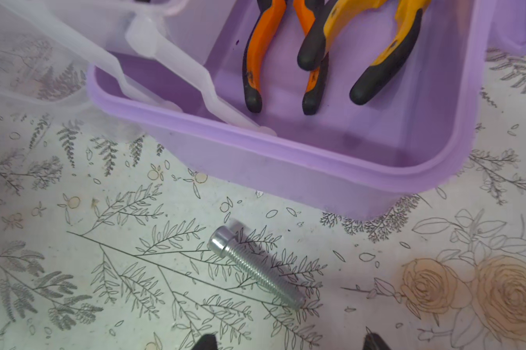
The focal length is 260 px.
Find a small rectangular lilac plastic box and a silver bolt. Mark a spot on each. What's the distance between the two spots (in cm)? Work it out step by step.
Small rectangular lilac plastic box: at (347, 158), depth ≈ 8.7 cm
Silver bolt: at (224, 244), depth ≈ 14.4 cm
Difference across the image ≈ 6.5 cm
Depth difference = 14.4 - 8.7 = 5.7 cm
Total distance = sqrt(difference across the image^2 + depth difference^2) = sqrt(6.5^2 + 5.7^2) = 8.6 cm
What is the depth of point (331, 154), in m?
0.088
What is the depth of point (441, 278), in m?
0.140
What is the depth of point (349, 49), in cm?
19.0
